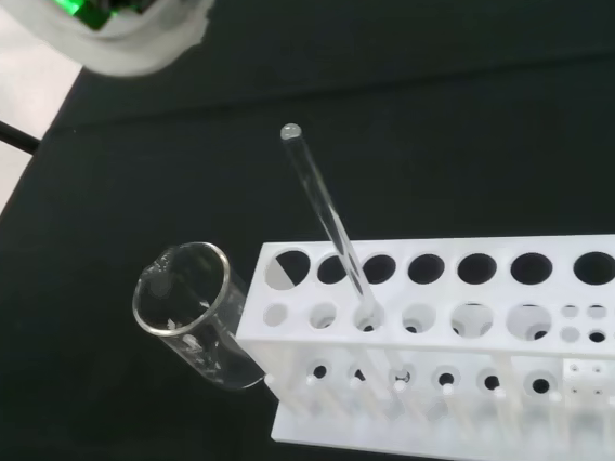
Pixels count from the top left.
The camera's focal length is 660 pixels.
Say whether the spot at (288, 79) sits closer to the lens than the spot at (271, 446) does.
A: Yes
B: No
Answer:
B
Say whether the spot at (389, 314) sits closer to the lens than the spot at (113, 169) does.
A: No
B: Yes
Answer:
B
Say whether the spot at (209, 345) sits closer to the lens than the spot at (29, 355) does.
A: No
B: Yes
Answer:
B
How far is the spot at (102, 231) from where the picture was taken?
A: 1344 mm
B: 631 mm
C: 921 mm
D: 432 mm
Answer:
B
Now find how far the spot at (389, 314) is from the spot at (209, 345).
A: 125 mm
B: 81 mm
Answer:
A
